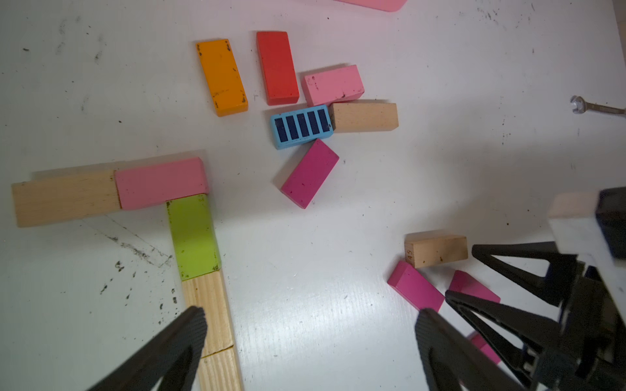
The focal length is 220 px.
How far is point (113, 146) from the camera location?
176 millimetres

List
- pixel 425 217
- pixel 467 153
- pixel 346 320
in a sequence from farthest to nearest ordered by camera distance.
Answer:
pixel 467 153 > pixel 425 217 > pixel 346 320

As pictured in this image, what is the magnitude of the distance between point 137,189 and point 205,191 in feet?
0.155

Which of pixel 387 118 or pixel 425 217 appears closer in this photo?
pixel 387 118

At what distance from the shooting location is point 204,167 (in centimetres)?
19.2

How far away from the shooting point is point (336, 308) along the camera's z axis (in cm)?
21.7

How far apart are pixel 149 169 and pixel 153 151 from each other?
0.022 m

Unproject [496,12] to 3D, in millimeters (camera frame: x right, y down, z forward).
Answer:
(258, -239, 305)

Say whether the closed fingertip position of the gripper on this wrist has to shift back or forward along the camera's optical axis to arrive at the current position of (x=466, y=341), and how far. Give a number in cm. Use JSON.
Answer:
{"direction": "back", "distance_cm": 2.2}

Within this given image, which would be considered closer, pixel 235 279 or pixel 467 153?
pixel 235 279

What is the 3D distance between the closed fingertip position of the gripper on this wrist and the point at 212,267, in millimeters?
114

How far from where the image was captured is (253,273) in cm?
19.8

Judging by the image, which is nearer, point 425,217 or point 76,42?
point 76,42

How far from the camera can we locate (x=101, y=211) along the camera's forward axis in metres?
0.160

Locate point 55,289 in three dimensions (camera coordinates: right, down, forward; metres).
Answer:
(-0.189, 0.065, 0.161)

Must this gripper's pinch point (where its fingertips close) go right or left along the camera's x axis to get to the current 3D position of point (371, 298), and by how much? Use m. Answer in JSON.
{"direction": "right", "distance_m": 0.062}

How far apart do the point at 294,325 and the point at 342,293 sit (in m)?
0.054

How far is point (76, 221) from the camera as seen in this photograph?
6.55 inches

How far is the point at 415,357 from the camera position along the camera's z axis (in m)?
0.237

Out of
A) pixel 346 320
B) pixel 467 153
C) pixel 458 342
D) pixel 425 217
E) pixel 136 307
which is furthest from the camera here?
pixel 467 153

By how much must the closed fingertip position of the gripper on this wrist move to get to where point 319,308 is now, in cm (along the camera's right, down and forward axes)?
(0.6, 5.3, 11.7)

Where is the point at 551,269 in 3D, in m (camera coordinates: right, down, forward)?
(0.231, 0.068, 0.210)

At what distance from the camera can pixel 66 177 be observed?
0.512ft

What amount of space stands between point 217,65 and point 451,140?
0.270 metres

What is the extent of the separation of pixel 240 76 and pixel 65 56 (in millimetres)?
131

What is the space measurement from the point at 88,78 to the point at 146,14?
71 mm

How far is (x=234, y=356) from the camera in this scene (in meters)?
0.178
